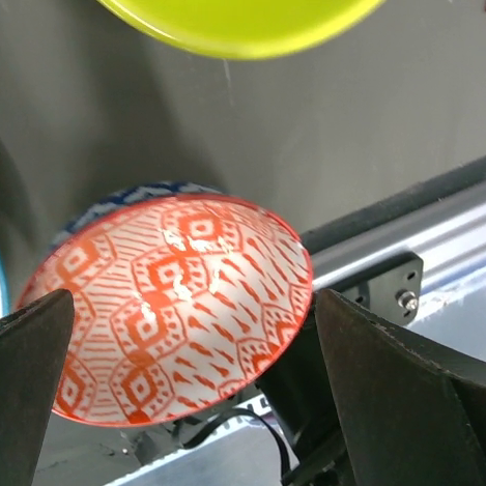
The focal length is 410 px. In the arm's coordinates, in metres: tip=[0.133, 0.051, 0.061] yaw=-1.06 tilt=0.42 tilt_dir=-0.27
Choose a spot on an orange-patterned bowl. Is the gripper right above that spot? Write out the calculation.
Orange-patterned bowl: pixel (191, 285)
Going straight down, the gripper lands at: (168, 241)
Gap right in the picture ~ 0.009 m
Gap up in the picture ~ -0.023 m
Picture right, in the arm's axes = (cos(yaw), sin(yaw)) = (cos(-1.06), sin(-1.06)) = (0.489, -0.872)
Picture up, in the arm's axes = (-sin(yaw), cos(yaw)) = (0.872, 0.489)
Move = gap right * picture right + gap up * picture up = 0.009 * (0.489, -0.872) + (-0.023) * (0.872, 0.489) = (-0.016, -0.019) m
Goal = tip + move = (0.133, 0.051) + (-0.016, -0.019) = (0.117, 0.032) m
Length of the move = sqrt((-0.016)**2 + (-0.019)**2) = 0.025 m
Lined up (within 0.02 m)? 0.025 >= 0.02, so no
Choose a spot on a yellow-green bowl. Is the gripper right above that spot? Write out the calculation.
Yellow-green bowl: pixel (217, 23)
Going straight down, the gripper lands at: (168, 241)
Gap right in the picture ~ 0.004 m
Gap up in the picture ~ 0.089 m
Picture right, in the arm's axes = (cos(yaw), sin(yaw)) = (cos(-1.06), sin(-1.06)) = (0.489, -0.872)
Picture up, in the arm's axes = (-sin(yaw), cos(yaw)) = (0.872, 0.489)
Move = gap right * picture right + gap up * picture up = 0.004 * (0.489, -0.872) + 0.089 * (0.872, 0.489) = (0.080, 0.040) m
Goal = tip + move = (0.133, 0.051) + (0.080, 0.040) = (0.213, 0.091) m
Length of the move = sqrt(0.080**2 + 0.040**2) = 0.089 m
Lined up (within 0.02 m)? 0.089 >= 0.02, so no
